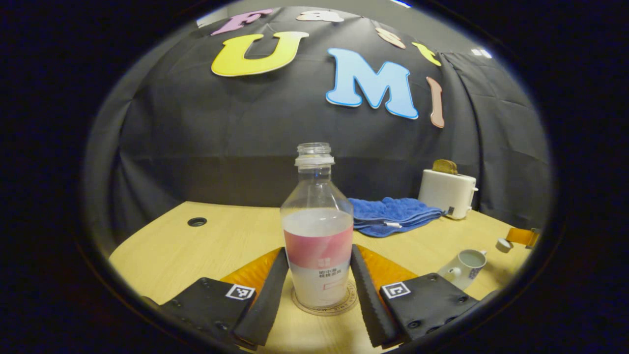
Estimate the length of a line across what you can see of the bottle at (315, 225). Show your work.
Actual span ≈ 5.3 cm
Edges: (282, 226), (353, 224)
Apparent span = √((353 − 282)² + (226 − 224)²) = 71 px
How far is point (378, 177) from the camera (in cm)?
51.0
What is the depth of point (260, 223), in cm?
36.5
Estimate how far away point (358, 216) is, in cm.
37.3
